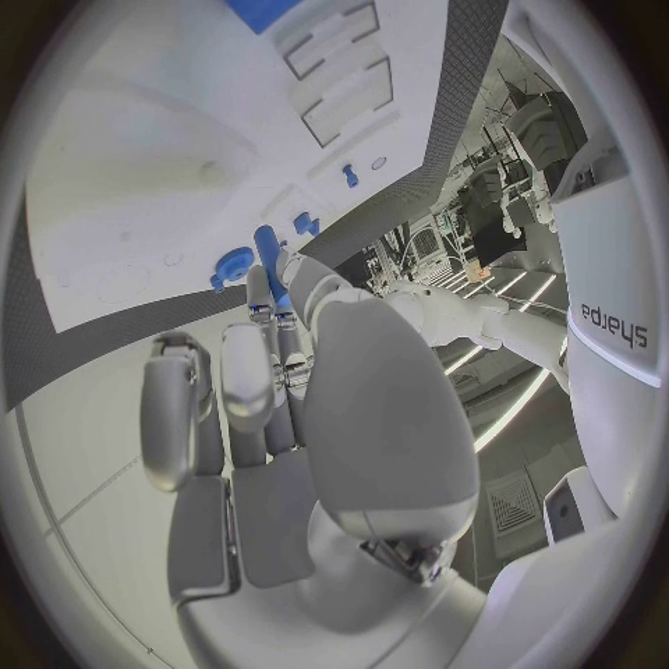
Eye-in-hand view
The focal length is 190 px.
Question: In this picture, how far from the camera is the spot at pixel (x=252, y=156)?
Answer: About 11.8 centimeters.

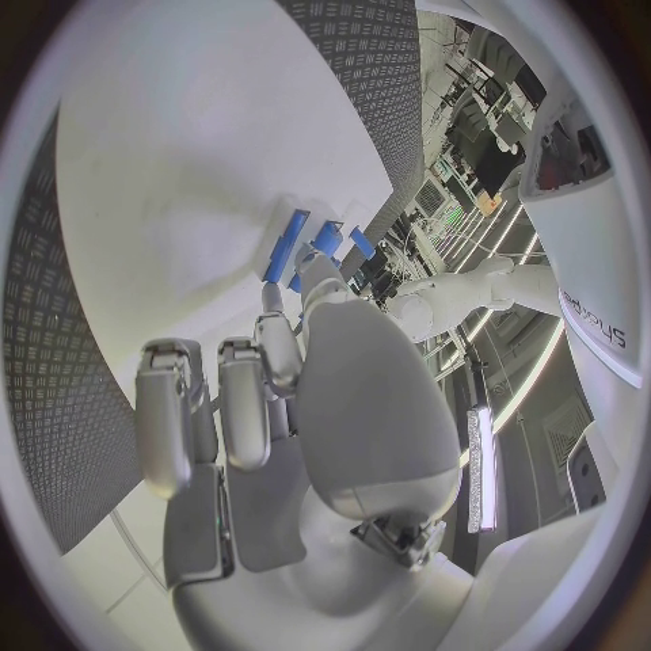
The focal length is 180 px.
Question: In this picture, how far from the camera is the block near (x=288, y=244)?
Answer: About 12.2 centimeters.

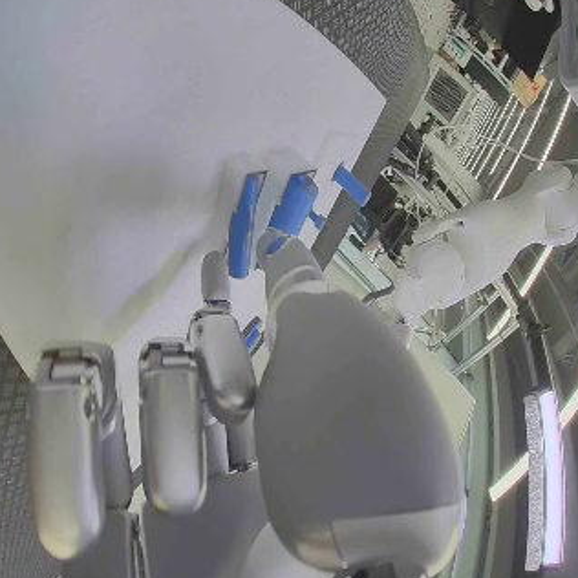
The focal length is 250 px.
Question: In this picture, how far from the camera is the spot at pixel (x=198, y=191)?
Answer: About 11.5 centimeters.

